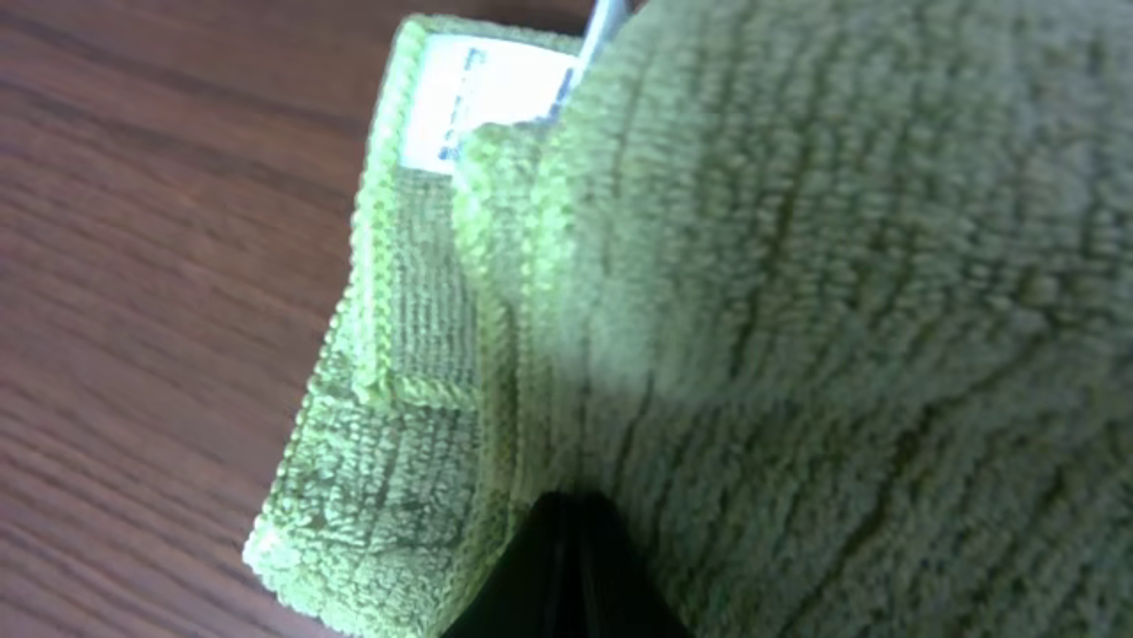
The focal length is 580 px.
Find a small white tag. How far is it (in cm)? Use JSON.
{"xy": [493, 80], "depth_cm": 10.0}
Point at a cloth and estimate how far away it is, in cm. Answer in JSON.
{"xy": [740, 307], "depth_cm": 9.1}
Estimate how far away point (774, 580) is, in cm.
9.2
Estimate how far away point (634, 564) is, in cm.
6.9
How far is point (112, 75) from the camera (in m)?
0.124
